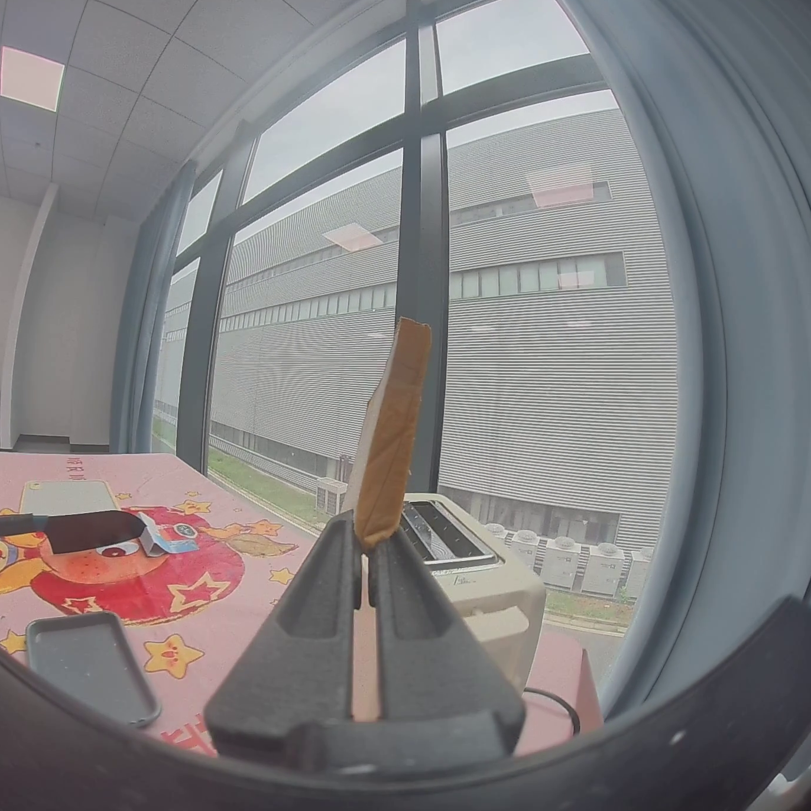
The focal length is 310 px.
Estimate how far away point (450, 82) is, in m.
0.850
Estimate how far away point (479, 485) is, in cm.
66.6
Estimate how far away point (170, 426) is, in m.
1.924
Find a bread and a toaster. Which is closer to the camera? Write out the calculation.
Bread: at (392, 428), depth ≈ 8.5 cm
Toaster: at (467, 571), depth ≈ 18.0 cm
Compare the depths: 8.5 < 18.0
Closer to the camera: bread
